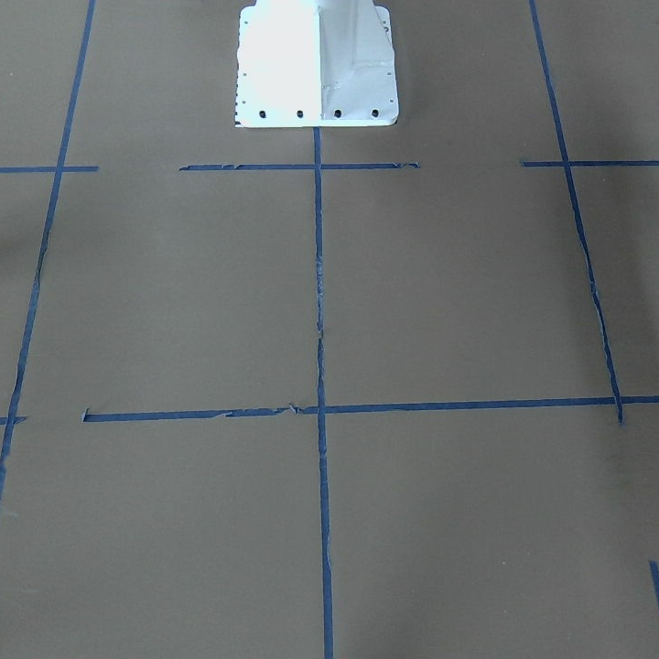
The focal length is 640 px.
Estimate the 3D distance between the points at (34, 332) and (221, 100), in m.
0.471
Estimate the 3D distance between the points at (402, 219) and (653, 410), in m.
0.446
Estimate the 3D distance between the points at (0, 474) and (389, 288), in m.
0.554
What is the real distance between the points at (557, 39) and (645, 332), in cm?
57.3
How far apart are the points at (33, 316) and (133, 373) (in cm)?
16.8
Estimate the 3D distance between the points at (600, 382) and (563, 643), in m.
0.337
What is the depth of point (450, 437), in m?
0.825
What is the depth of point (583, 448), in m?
0.827
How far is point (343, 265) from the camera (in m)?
0.923
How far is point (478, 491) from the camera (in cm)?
80.1
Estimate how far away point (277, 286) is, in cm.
90.9
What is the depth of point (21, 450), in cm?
79.6
